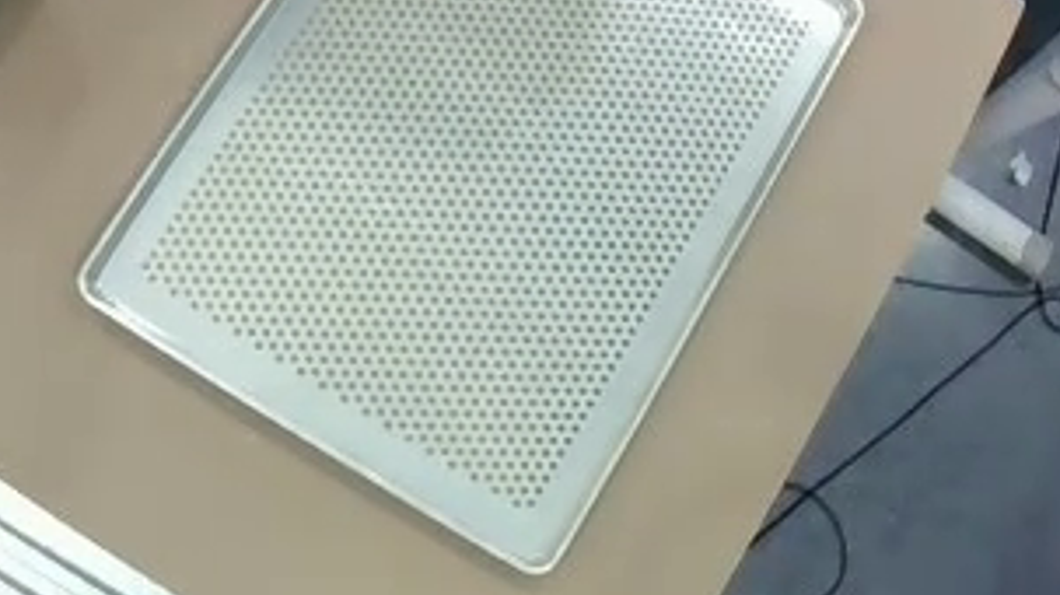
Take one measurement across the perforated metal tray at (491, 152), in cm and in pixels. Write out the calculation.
Real size: about 30.9 cm
Edge pixels: (255, 13), (710, 294)
Size in the image = sqrt((710 - 255)^2 + (294 - 13)^2) = 535 px
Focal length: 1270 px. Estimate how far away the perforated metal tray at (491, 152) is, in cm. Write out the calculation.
Depth = focal length * real size / size in the image = 1270 * 30.9 / 535 = 73.4 cm
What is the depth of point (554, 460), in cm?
70.3
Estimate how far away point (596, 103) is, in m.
0.734
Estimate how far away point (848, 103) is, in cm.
75.7
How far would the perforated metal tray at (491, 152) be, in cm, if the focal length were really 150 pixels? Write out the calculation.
Depth = focal length * real size / size in the image = 150 * 30.9 / 535 = 8.7 cm
